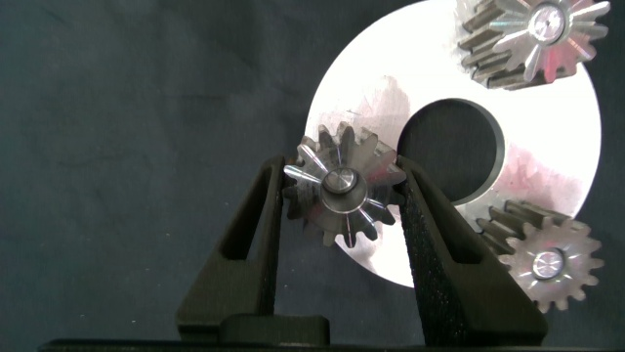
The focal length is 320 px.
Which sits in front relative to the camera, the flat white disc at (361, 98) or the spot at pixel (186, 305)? spot at pixel (186, 305)
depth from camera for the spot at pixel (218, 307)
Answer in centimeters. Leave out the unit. 6.6
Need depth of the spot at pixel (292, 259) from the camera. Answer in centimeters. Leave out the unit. 16.6
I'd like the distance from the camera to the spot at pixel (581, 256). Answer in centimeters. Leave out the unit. 12.6
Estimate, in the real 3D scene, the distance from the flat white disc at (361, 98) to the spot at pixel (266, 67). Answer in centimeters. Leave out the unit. 4.8
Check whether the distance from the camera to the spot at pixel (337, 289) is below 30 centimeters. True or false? True
